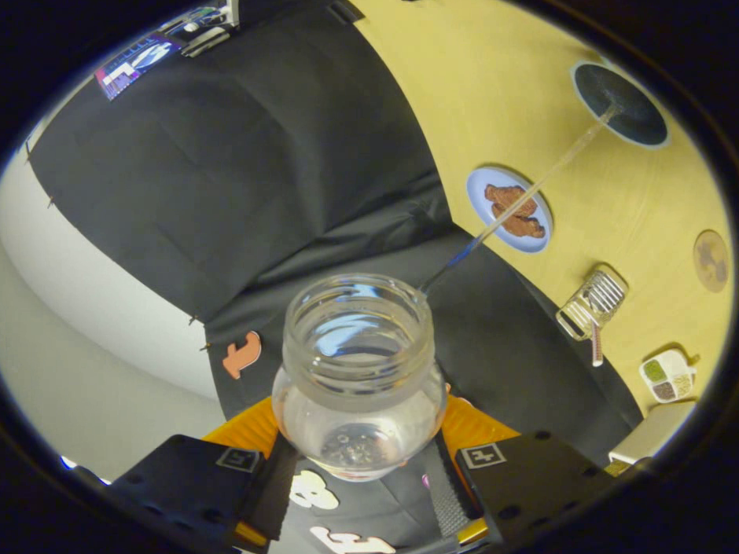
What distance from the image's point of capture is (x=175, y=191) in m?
0.65

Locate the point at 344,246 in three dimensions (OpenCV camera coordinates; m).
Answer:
(-0.102, -0.146, 1.055)

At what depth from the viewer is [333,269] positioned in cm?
103.1

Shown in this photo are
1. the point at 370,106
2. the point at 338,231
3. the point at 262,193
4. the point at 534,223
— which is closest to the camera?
the point at 534,223

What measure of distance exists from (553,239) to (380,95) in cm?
72.0

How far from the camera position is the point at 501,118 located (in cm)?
25.6

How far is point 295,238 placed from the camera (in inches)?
42.37

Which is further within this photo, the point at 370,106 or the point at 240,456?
the point at 370,106

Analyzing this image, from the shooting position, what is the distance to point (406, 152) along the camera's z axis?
87.5cm

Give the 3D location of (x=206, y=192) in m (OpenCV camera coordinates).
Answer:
(-0.568, -0.347, 0.729)

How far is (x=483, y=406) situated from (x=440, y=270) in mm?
483

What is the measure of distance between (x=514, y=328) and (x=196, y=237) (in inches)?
46.44

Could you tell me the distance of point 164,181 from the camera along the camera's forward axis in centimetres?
59.9

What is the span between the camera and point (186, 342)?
1507 mm

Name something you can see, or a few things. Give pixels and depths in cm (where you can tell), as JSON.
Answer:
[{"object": "blue plate", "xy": [479, 182], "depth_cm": 43.0}, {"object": "round brown coaster", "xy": [710, 261]}, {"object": "dark-lined cup", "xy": [620, 104]}, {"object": "small white box", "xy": [668, 375]}, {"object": "yellow table", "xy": [483, 74]}, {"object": "thin clear stream", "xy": [511, 211]}]

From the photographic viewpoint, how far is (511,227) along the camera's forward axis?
449mm

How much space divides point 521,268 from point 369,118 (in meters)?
0.71
